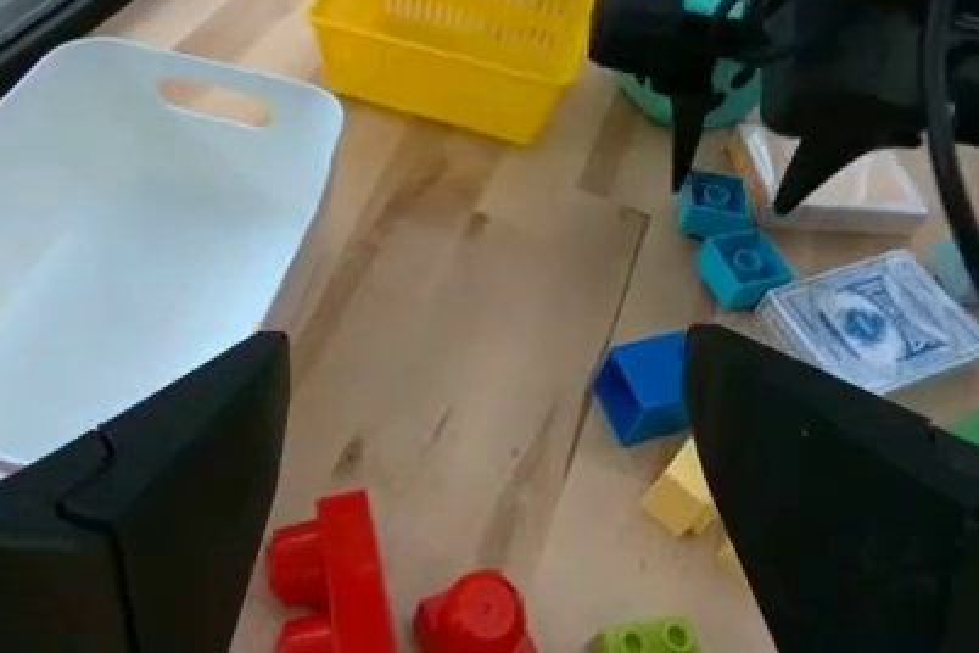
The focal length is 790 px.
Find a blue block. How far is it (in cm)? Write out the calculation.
Pixel: (646, 383)
Edge pixels: (634, 343), (659, 438)
Size in the image = sqrt((659 - 634)^2 + (438 - 343)^2) = 98 px
Actual size: about 4.1 cm
Distance = focal length * actual size / size in the image = 790 * 4.1 / 98 = 33.1 cm
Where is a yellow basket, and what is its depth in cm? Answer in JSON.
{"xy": [454, 28], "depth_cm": 52.4}
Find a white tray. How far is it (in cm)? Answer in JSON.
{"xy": [69, 264], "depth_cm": 37.1}
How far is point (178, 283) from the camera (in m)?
0.369
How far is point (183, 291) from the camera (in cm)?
36.6
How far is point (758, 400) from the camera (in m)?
0.087
